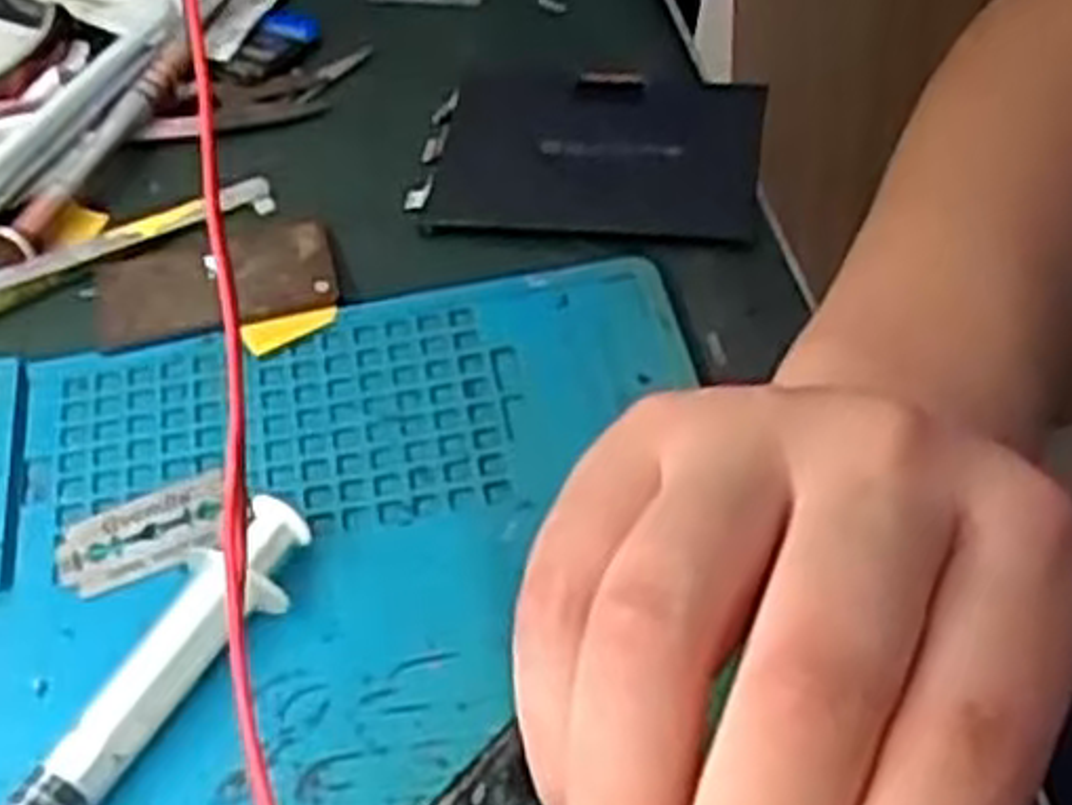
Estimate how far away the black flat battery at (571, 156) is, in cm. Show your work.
Endpoints: (429, 149), (760, 164)
True span ≈ 9.1 cm
Span in pixels = √((760 − 429)² + (164 − 149)²) = 331 px
Focal length ≈ 1500 px
Distance = focal length × true span / span in pixels = 1500 × 9.1 / 331 = 41.2 cm
